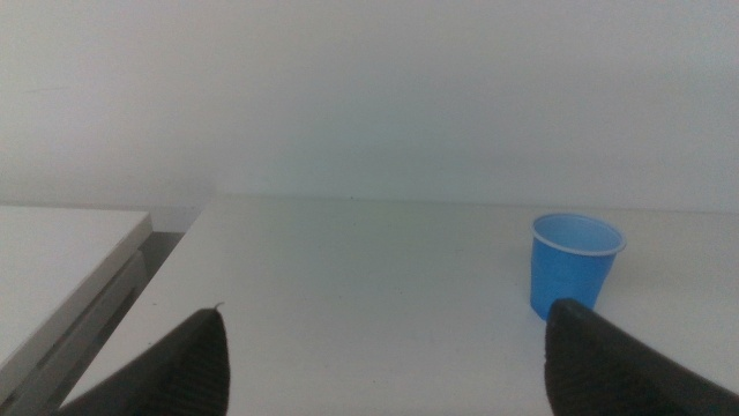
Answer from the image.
- How far does the camera sit from the cup at (574, 265)? (in centimetres)
- about 39.9 centimetres
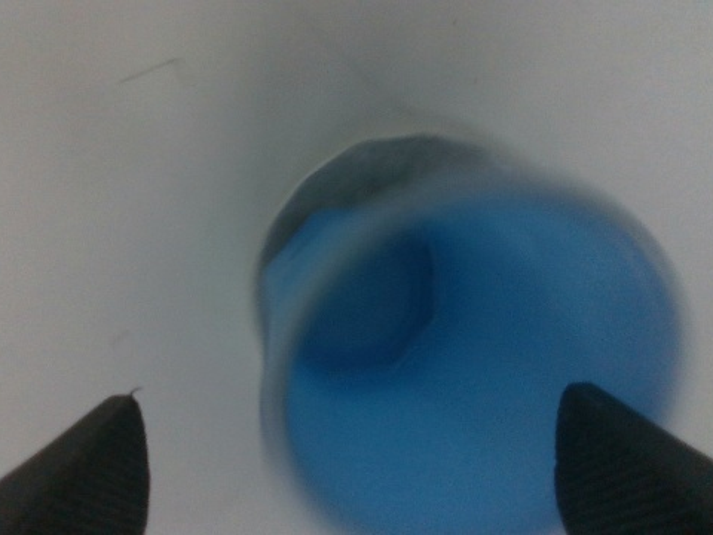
- How far does the camera sit from the empty cup at (477, 357)? (in centimetres)
- about 19.3 centimetres
